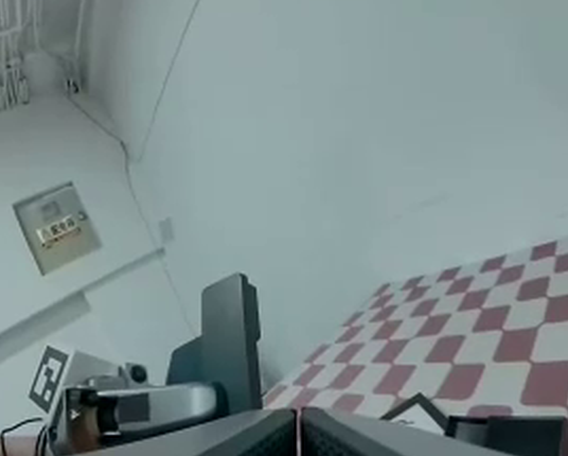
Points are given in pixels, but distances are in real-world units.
Input: Now find how far the spot at pixel [37, 130] is from the spot at pixel [45, 380].
Output: 2.72 m
Input: Please tell me the depth of the spot at pixel [261, 257] as seen from the camera.
Output: 1.61 m
Input: Checking: how far is the spot at pixel [285, 79] from my camera right now?
Output: 1.06 m
Input: Hey, which is nearer the camera, the spot at pixel [151, 22] or the spot at pixel [405, 81]?
Output: the spot at pixel [405, 81]
